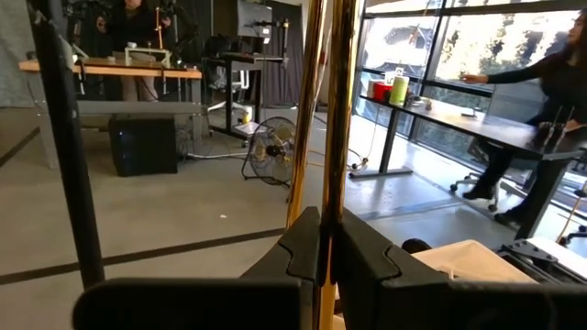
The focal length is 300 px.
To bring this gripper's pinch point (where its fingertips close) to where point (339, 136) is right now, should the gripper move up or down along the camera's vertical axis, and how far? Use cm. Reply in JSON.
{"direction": "up", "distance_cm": 2.8}

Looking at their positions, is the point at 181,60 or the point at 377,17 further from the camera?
the point at 377,17

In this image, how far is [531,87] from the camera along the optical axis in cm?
247.0

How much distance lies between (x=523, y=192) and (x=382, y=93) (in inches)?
65.94

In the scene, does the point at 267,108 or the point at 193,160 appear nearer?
the point at 193,160

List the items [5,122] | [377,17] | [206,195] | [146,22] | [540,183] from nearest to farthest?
[540,183]
[206,195]
[146,22]
[5,122]
[377,17]

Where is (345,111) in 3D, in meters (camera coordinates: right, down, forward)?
(0.013, -0.015, 0.079)

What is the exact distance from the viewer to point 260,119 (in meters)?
3.760

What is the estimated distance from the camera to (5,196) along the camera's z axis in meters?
2.010

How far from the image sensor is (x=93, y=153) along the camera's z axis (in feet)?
9.044

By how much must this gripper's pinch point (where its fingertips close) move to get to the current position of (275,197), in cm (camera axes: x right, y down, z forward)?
(-17.5, 21.6, 226.4)

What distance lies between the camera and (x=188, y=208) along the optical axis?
2.095 m

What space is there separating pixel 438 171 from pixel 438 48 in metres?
1.583

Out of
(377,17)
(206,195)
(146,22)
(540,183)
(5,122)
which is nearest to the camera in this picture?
(540,183)

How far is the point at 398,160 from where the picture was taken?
345.7cm

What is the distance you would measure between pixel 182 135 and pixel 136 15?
44.76 inches

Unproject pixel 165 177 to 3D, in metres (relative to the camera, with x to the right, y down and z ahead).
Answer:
(-1.101, 0.079, 2.493)

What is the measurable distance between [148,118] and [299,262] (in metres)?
2.568

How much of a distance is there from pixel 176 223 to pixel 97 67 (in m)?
1.330

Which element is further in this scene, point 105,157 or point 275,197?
point 105,157

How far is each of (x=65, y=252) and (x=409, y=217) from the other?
224.8 cm

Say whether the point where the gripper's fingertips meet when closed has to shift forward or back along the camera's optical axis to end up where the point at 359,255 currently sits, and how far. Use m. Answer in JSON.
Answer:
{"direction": "back", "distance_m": 0.041}

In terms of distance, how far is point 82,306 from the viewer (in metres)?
0.035

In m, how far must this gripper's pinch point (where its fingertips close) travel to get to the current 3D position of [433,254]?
0.218

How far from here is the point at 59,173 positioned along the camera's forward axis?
2.369 m

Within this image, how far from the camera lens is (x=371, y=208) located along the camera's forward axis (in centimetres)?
236.0

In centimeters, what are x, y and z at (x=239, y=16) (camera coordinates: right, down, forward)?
(-54.6, -146.3, 285.8)
